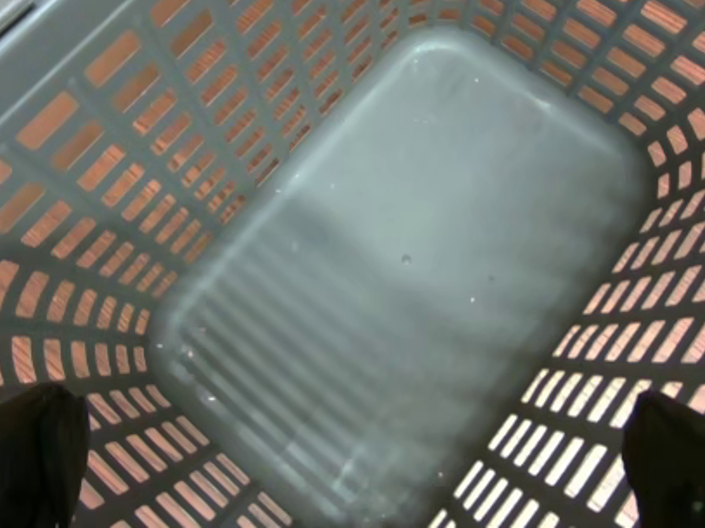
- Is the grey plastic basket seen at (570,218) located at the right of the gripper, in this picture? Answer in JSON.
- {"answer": true}
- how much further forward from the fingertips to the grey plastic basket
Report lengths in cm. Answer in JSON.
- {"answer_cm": 30.8}
